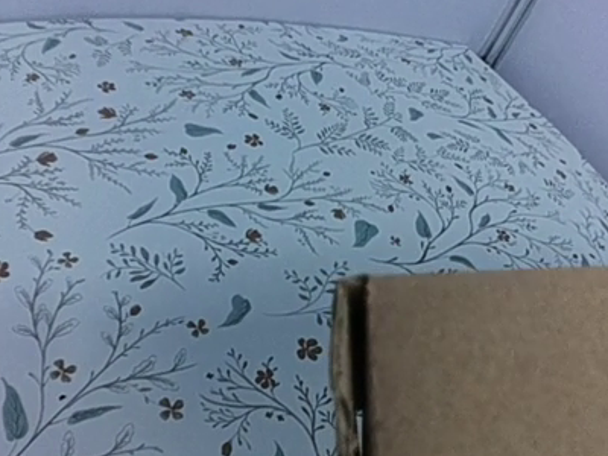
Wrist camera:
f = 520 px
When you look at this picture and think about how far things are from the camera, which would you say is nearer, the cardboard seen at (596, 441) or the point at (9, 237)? Of the cardboard seen at (596, 441) and the point at (9, 237), the camera is closer to the cardboard seen at (596, 441).
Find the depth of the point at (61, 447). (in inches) Measured from the camera, the point at (61, 447) is 8.8 inches away.
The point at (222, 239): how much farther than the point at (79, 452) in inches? Compared with the point at (79, 452), the point at (222, 239) is farther from the lens by 5.0 inches.
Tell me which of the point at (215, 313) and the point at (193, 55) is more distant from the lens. Of the two, the point at (215, 313) and the point at (193, 55), the farther is the point at (193, 55).
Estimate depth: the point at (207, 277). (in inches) The camera sees the point at (207, 277) at a depth of 12.8 inches.
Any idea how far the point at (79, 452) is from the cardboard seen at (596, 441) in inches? The distance separating the point at (79, 452) and the cardboard seen at (596, 441) is roughly 9.7 inches.
